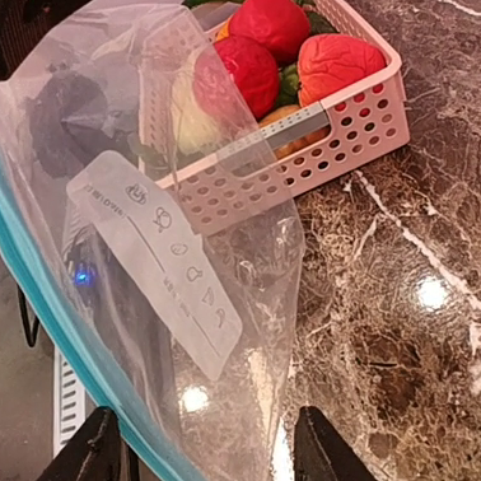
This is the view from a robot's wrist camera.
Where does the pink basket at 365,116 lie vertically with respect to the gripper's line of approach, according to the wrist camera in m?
up by 0.020
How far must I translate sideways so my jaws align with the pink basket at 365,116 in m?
right by 0.112
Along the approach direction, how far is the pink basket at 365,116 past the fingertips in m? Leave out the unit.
0.229
